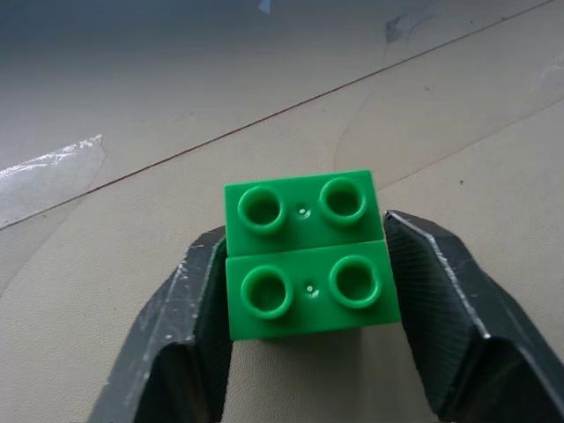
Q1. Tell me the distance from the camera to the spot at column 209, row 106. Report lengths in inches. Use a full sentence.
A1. The depth at the spot at column 209, row 106 is 5.5 inches.

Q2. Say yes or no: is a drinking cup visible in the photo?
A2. No

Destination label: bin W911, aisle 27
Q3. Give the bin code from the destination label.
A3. W911

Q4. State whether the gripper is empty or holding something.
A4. Holding something

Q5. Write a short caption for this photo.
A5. Green studded toy bricks between dark gripper fingers

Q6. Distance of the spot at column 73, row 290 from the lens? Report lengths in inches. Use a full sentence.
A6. The spot at column 73, row 290 appears at a camera distance of 4.2 inches.

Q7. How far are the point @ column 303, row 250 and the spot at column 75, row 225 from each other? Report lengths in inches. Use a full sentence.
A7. The actual distance between the point @ column 303, row 250 and the spot at column 75, row 225 is close to 3.3 inches.

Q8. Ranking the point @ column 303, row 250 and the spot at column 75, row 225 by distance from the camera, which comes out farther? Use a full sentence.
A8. Out of the point @ column 303, row 250 and the spot at column 75, row 225, the one further from the camera is the spot at column 75, row 225.

